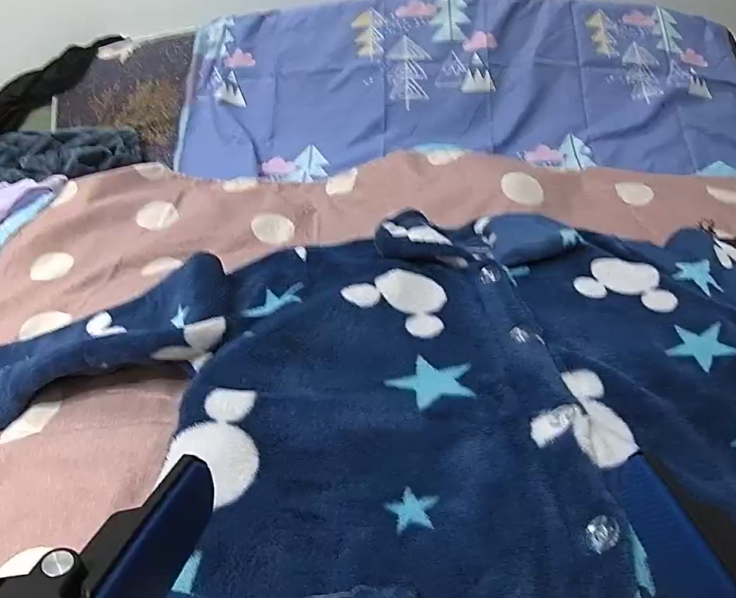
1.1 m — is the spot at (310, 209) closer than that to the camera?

Yes.

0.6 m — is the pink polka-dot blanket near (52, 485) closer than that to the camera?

Yes.

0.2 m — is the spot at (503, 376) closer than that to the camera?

No.

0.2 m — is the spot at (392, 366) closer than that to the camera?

No.

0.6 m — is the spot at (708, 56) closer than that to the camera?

No.

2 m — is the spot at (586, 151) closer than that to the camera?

Yes.

